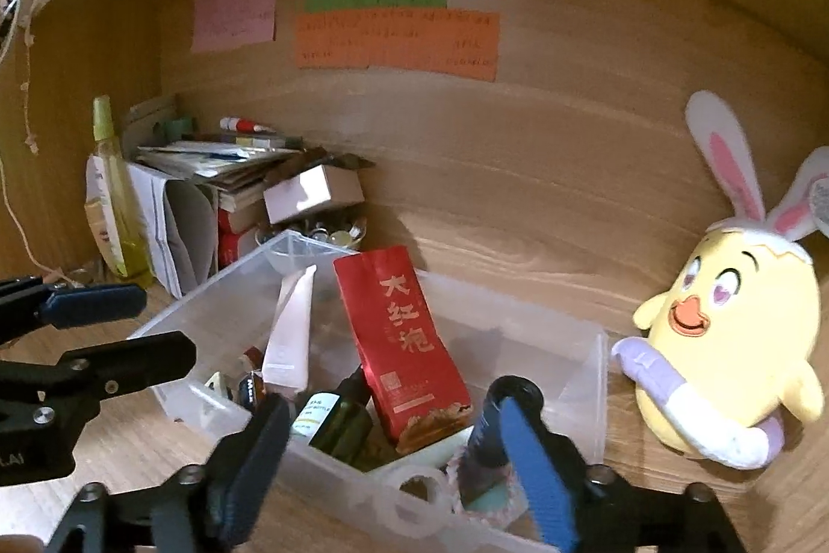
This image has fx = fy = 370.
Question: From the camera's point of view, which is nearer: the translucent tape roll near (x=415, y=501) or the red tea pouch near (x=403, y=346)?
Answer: the translucent tape roll

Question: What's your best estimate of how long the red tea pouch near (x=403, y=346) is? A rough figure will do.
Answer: 0.12 m

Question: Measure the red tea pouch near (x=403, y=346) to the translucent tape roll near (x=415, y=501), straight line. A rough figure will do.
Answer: 0.12 m

